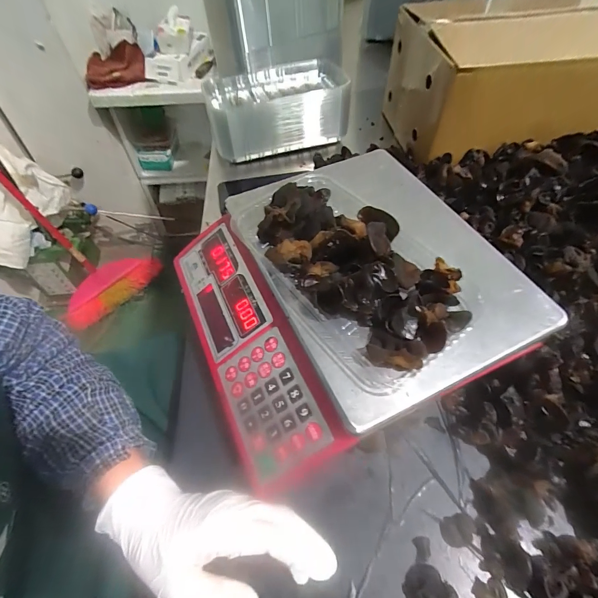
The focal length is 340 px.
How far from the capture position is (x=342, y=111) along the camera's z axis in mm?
540

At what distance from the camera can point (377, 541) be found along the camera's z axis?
0.981ft

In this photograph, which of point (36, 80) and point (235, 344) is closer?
point (235, 344)

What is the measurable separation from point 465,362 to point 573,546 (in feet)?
0.578

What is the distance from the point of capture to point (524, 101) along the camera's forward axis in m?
0.441

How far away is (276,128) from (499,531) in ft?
1.917

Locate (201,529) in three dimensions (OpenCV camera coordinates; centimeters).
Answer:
(-7.1, 16.7, 24.8)

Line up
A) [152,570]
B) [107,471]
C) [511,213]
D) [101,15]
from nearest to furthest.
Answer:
[152,570] → [107,471] → [511,213] → [101,15]

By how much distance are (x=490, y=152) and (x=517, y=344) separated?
14.31 inches

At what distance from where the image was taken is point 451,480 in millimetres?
323

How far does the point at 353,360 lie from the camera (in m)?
0.280

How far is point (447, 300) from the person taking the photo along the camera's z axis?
29.3 cm

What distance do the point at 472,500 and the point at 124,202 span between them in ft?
4.759

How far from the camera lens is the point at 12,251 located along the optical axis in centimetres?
102.3

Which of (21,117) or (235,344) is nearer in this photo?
(235,344)

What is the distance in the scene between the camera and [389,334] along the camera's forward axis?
0.276 metres

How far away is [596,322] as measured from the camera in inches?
13.24

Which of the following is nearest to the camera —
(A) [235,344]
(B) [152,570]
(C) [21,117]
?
(B) [152,570]

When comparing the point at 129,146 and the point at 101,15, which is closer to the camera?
the point at 101,15

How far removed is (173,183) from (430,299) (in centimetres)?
123.5

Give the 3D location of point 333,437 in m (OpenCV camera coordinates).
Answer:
(0.027, 0.111, 0.274)

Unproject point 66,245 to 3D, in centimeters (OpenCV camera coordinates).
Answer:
(-78.7, -18.1, 115.8)

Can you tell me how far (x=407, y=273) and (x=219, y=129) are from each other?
0.435 m
